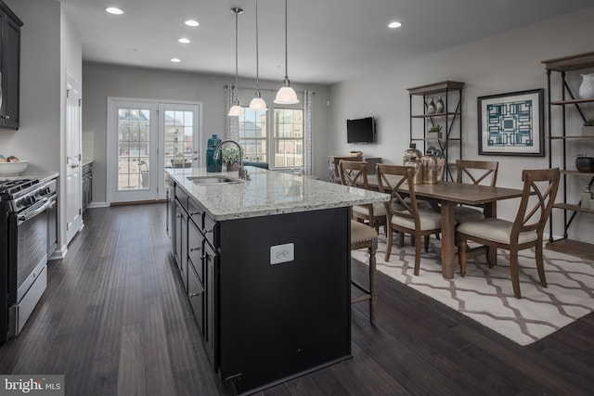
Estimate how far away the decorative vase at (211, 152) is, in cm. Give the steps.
Opposite edges: (214, 134), (214, 172)
Actual size ≈ 40.4 cm
Size in pixels = 172 − 134 = 38 px
Focal length ≈ 350 px
Depth = focal length × actual size / size in pixels = 350 × 40.4 / 38 = 372.1 cm
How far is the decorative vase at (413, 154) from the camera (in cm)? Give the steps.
Opposite edges: (411, 142), (411, 162)
Actual size ≈ 20.0 cm
Size in pixels = 162 − 142 = 20 px
Depth = focal length × actual size / size in pixels = 350 × 20.0 / 20 = 350.0 cm
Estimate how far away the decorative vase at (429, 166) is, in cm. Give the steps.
Opposite edges: (428, 149), (431, 184)
Actual size ≈ 36.3 cm
Size in pixels = √((431 − 428)² + (184 − 149)²) = 35 px
Depth = focal length × actual size / size in pixels = 350 × 36.3 / 35 = 363.0 cm
